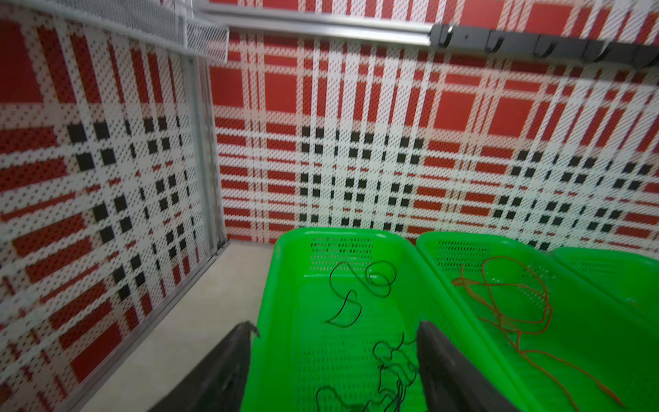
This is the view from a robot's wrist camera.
real distance pixel (x=68, y=198) to pixel (x=411, y=13): 0.58 m
estimated depth of pixel (x=234, y=255): 0.54 m
depth to pixel (x=322, y=28): 0.42 m
pixel (x=607, y=178) vs pixel (x=128, y=383) nearer camera: pixel (x=128, y=383)
depth of pixel (x=68, y=198): 0.29 m
depth reading for pixel (x=175, y=356): 0.33 m
depth to pixel (x=411, y=13): 0.42 m
